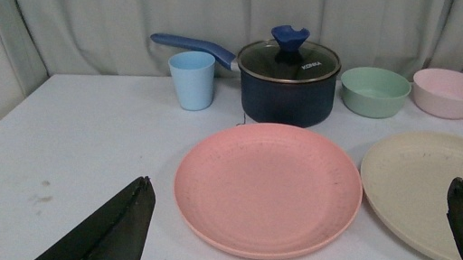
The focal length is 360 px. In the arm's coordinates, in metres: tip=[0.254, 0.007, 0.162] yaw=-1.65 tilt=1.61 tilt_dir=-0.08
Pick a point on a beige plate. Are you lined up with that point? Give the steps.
Beige plate: at (414, 185)
Where the gripper would land if lowered vertically: below the image
Offset right in the image ≈ 0.200 m
Offset up in the image ≈ 0.279 m
Image right, in the arm's axes = (cos(yaw), sin(yaw)) = (cos(-1.65), sin(-1.65)) = (-0.079, -0.997)
Image up, in the arm's axes = (-sin(yaw), cos(yaw)) = (0.997, -0.079)
Move = offset right · image right + offset up · image up = 0.200 · (-0.079, -0.997) + 0.279 · (0.997, -0.079) = (0.262, -0.221) m
Target = tip + move = (0.254, 0.007) + (0.262, -0.221) = (0.516, -0.214) m
Distance to move = √(0.262² + (-0.221)²) = 0.343 m
Lined up (within 0.02 m)? 0.343 ≥ 0.02, so no
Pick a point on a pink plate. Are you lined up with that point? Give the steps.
Pink plate: at (268, 188)
Where the gripper would land if lowered vertically: below the image
Offset right in the image ≈ 0.011 m
Offset up in the image ≈ 0.278 m
Image right, in the arm's axes = (cos(yaw), sin(yaw)) = (cos(-1.65), sin(-1.65)) = (-0.079, -0.997)
Image up, in the arm's axes = (-sin(yaw), cos(yaw)) = (0.997, -0.079)
Move = offset right · image right + offset up · image up = 0.011 · (-0.079, -0.997) + 0.278 · (0.997, -0.079) = (0.276, -0.033) m
Target = tip + move = (0.254, 0.007) + (0.276, -0.033) = (0.530, -0.026) m
Distance to move = √(0.276² + (-0.033)²) = 0.278 m
Lined up (within 0.02 m)? 0.278 ≥ 0.02, so no
